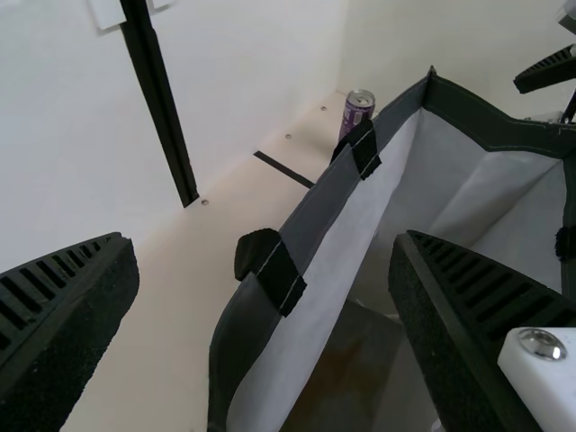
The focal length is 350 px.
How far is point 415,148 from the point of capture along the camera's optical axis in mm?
308

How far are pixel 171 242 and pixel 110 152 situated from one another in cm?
20.8

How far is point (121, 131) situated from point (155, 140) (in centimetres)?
5.9

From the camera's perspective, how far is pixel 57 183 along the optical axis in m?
0.440

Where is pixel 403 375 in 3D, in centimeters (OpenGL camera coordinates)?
(16.6, -23.8, -50.1)

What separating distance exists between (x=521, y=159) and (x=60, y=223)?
1.755 feet

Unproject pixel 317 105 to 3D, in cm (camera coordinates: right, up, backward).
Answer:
(7.2, 25.7, -86.3)

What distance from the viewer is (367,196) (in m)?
0.264

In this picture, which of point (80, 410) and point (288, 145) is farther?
point (288, 145)

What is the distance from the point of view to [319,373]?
19.66 inches

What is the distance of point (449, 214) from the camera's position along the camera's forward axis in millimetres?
324

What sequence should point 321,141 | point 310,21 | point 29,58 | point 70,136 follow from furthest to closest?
1. point 321,141
2. point 310,21
3. point 70,136
4. point 29,58

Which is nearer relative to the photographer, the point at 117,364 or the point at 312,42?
the point at 117,364

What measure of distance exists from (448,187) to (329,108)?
1.983 feet

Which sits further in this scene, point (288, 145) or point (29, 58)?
point (288, 145)

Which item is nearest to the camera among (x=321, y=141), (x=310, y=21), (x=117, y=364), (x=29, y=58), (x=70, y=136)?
(x=29, y=58)

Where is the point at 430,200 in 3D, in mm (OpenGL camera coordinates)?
(133, 9, -326)

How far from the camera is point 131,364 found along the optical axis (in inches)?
20.03

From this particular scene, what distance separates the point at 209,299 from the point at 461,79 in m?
0.641

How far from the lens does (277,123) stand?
771 mm

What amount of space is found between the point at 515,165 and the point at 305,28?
20.61 inches

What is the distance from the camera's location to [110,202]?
20.59 inches

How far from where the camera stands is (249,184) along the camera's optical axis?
710 millimetres
